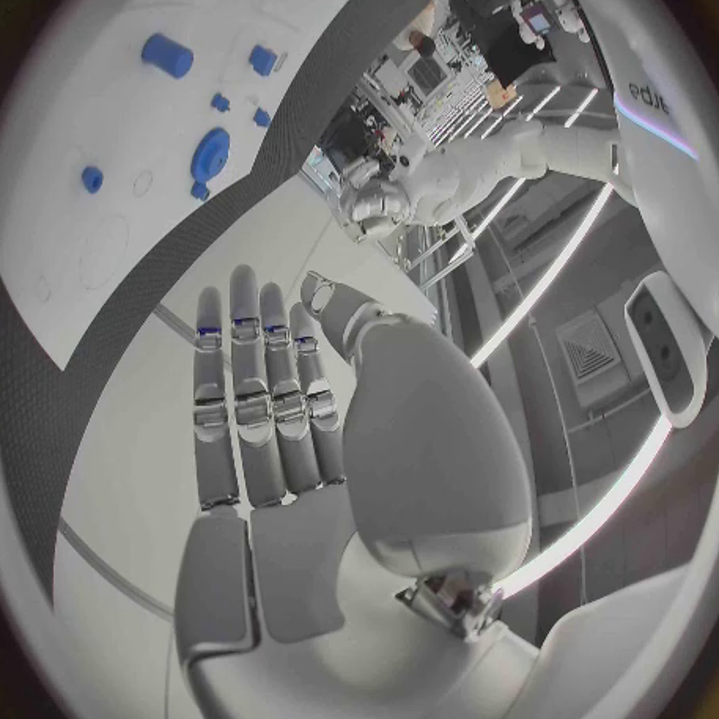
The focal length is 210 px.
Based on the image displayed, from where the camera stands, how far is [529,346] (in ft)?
6.69

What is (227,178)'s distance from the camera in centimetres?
24.8

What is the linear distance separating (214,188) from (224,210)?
91 millimetres

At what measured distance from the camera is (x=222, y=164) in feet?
0.59

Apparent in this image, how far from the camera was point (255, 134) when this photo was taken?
0.23 meters

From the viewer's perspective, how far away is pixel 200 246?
303 mm

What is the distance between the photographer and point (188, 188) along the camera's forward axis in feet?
0.57

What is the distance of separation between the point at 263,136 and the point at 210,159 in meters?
0.16

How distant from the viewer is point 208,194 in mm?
201

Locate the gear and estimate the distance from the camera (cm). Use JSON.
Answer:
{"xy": [210, 150], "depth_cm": 14.8}

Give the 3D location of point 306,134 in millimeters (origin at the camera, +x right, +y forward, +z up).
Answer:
(-135, 408, 453)

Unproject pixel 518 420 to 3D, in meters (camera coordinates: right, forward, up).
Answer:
(1.698, 1.861, -0.529)

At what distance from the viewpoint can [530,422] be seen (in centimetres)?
174.5
